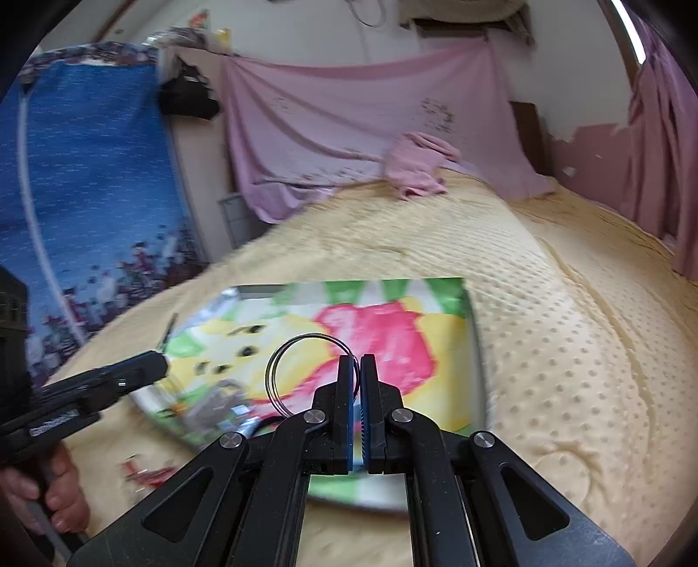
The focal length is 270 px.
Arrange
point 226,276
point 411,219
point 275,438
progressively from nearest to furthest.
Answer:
point 275,438
point 226,276
point 411,219

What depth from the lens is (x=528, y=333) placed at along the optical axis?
0.780ft

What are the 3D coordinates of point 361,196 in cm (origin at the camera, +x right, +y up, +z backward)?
(4.8, 41.6, -108.9)

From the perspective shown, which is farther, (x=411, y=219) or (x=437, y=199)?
(x=437, y=199)

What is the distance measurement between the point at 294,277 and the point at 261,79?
5.313 feet

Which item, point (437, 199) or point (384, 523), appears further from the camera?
point (437, 199)

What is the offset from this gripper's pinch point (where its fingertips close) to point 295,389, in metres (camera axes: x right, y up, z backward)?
(-0.053, -0.054, -0.113)

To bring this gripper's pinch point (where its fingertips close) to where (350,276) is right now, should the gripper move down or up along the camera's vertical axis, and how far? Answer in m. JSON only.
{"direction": "up", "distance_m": 0.066}

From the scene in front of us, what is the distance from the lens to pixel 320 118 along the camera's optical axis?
4.256 feet

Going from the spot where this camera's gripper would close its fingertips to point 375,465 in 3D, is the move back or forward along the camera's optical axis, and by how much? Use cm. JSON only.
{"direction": "back", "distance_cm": 6.3}

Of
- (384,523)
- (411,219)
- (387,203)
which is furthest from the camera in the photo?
(387,203)

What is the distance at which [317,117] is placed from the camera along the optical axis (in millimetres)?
1297

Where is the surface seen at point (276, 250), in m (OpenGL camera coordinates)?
(-0.181, 0.109, -0.637)

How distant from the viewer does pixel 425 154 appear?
3.386ft

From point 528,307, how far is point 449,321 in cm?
10.8

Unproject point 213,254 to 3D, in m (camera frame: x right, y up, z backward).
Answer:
(-0.761, 0.221, -1.337)

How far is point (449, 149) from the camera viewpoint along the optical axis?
1002mm

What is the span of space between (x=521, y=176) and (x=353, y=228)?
3.367 ft

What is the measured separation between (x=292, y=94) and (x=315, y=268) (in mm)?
1431

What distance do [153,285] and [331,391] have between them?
1.099m

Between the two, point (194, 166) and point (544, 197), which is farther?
point (194, 166)

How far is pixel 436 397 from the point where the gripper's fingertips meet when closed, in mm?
118

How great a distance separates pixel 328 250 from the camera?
1.886 ft

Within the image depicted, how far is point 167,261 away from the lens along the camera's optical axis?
0.945 m

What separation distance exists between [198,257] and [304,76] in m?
1.254

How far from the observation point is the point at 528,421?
16.0 centimetres

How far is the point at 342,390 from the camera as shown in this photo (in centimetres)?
9.6
